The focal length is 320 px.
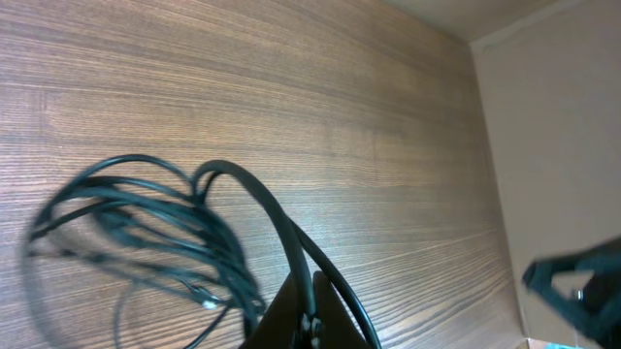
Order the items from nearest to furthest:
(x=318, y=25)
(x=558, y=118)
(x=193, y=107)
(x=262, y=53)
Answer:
(x=193, y=107)
(x=262, y=53)
(x=318, y=25)
(x=558, y=118)

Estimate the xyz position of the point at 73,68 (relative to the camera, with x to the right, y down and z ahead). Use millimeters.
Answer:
(-230, -104, 301)

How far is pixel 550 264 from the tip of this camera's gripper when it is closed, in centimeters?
14.6

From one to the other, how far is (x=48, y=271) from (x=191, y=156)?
16.4cm

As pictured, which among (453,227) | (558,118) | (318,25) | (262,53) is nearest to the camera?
(262,53)

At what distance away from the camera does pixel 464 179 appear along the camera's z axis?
721 mm

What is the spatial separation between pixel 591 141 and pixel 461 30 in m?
0.396

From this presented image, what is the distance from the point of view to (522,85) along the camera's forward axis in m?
0.794

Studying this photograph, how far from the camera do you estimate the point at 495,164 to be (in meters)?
0.837

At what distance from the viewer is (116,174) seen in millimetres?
308

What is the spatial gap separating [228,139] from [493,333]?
70.5 cm

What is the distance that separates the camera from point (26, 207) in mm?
264

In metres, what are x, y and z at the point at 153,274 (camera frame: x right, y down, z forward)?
(-0.158, 0.100, 0.312)

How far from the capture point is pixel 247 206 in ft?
1.266

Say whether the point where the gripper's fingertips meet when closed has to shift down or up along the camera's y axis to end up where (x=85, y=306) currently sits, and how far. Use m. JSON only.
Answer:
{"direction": "down", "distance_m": 0.083}

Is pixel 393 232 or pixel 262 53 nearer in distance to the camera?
pixel 262 53

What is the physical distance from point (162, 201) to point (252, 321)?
0.172 metres

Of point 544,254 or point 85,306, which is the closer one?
point 85,306

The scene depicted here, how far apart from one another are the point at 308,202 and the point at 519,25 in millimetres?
765

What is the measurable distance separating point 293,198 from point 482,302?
1.748 ft

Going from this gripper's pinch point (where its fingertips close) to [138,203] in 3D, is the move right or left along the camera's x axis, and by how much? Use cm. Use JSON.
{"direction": "left", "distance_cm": 17.3}

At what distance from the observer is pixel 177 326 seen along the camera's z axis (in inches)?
12.50

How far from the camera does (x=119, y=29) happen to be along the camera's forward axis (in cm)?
33.2

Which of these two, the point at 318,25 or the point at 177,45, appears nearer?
the point at 177,45

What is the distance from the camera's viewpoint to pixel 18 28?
0.924 ft

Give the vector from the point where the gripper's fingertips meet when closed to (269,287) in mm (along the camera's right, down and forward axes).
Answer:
(-51, 104, 290)

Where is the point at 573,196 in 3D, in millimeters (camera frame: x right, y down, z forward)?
(601, 48, 713)
